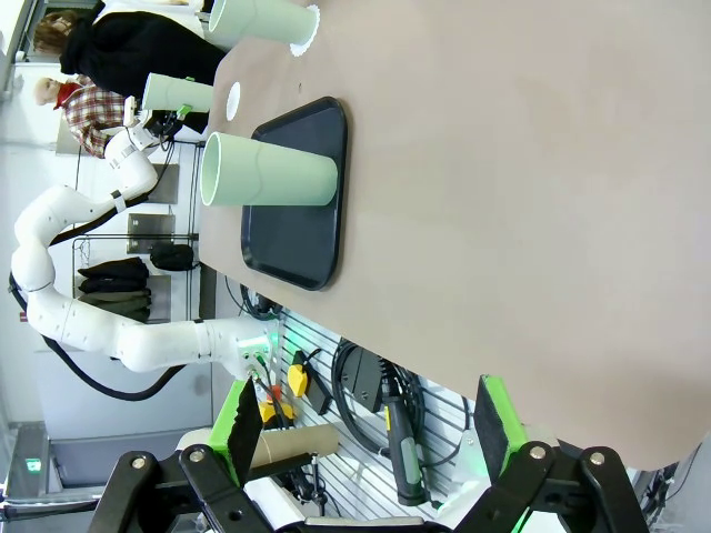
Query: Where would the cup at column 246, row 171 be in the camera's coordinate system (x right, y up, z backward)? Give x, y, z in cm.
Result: -12.3, 11.6, -42.1
